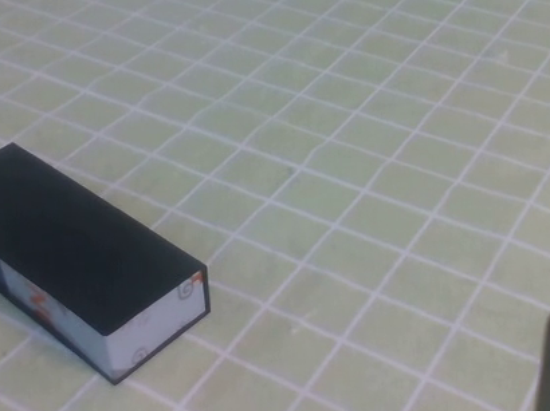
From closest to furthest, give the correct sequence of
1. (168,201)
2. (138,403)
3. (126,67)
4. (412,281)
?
1. (138,403)
2. (412,281)
3. (168,201)
4. (126,67)

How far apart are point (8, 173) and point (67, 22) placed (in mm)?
283

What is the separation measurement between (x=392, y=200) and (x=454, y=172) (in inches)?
2.06

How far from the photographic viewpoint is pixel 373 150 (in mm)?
571

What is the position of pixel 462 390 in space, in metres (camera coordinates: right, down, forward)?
(0.095, 0.094, 0.410)

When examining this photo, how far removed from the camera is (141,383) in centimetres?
42.1

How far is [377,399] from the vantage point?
1.338ft

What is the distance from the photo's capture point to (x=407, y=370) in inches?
16.59

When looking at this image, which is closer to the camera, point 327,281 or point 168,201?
point 327,281

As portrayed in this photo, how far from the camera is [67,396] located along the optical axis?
0.417m

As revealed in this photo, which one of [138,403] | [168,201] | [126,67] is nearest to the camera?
[138,403]

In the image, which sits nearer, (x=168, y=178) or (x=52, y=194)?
(x=52, y=194)

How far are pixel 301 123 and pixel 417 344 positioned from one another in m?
0.222

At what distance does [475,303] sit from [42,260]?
0.239 meters

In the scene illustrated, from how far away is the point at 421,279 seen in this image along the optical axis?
0.472 meters

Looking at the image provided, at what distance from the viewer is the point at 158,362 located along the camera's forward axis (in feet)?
1.415

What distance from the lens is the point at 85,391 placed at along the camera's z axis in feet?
1.375

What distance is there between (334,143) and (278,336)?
7.26 inches

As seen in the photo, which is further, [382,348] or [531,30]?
[531,30]

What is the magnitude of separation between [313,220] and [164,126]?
0.154 meters

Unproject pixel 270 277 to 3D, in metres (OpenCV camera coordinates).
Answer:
(-0.003, 0.043, 0.478)

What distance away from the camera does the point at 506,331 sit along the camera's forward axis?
43.9cm

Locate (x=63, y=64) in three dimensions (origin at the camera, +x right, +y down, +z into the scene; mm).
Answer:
(-173, -115, 678)
